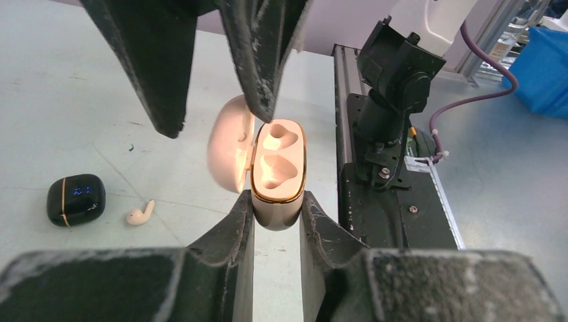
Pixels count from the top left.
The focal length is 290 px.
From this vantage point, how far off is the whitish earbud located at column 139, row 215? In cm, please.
27.0

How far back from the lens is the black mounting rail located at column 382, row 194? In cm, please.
34.6

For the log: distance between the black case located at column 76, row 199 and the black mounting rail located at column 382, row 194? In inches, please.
12.5

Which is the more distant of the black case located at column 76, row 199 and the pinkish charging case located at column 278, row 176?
black case

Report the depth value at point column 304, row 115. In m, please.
0.443

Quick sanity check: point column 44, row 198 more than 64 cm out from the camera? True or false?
False.

